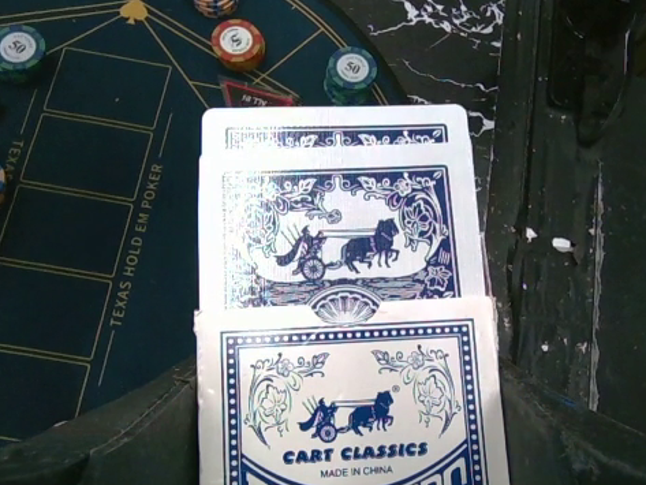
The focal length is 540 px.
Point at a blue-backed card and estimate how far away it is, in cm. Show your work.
Pixel: (301, 227)
Edges: (199, 231), (476, 220)
Span in pixels = √((476 − 199)² + (231 − 220)²) = 277 px
True span ≈ 6.3 cm
Depth = focal length × true span / span in pixels = 540 × 6.3 / 277 = 12.3 cm
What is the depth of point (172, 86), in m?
0.441
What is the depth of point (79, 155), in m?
0.420
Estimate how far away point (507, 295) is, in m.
0.449
